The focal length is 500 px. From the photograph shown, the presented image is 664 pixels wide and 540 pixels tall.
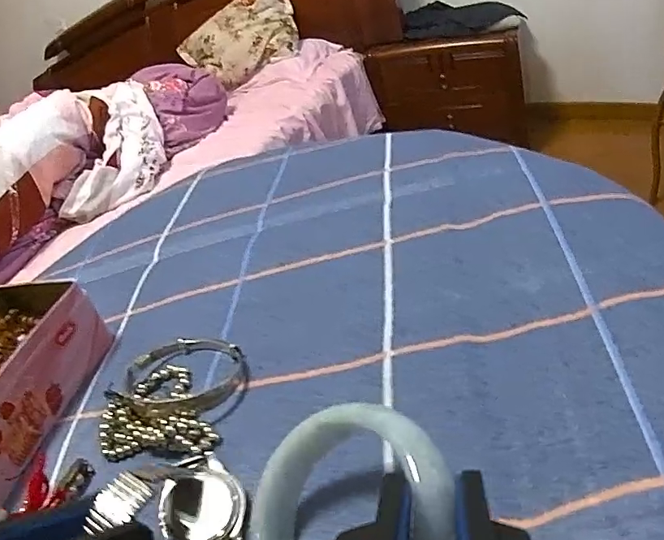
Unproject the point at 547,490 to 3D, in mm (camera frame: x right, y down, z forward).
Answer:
(66, 67, 132)

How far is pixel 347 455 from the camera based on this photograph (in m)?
0.176

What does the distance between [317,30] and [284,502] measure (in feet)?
6.159

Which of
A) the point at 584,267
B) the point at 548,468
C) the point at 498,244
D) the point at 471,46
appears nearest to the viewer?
the point at 548,468

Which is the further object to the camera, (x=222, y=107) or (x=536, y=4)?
(x=536, y=4)

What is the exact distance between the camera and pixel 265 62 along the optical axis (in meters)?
1.633

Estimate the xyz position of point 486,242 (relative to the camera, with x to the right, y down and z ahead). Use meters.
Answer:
(0.080, -0.016, 0.252)

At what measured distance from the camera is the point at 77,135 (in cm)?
108.9

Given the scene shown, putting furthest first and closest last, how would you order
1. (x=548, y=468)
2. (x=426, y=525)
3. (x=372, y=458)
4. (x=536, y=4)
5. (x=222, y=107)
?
(x=536, y=4) > (x=222, y=107) > (x=372, y=458) > (x=548, y=468) > (x=426, y=525)

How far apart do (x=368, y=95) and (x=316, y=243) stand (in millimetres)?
1461

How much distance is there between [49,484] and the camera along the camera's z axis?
21.5 cm

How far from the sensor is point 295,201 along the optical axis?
36.3 cm

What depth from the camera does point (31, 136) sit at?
97.5cm

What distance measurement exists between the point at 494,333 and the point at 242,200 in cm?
25.5

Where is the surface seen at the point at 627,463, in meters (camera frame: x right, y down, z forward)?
(0.091, 0.058, 0.126)

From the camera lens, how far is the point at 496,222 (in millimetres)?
264

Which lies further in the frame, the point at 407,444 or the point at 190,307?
the point at 190,307

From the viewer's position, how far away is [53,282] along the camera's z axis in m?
0.300

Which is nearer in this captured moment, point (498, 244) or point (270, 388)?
point (270, 388)

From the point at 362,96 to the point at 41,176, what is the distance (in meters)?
1.027

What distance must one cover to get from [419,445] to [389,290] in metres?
0.133

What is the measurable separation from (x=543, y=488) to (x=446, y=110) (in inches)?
66.00

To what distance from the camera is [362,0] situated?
1637mm
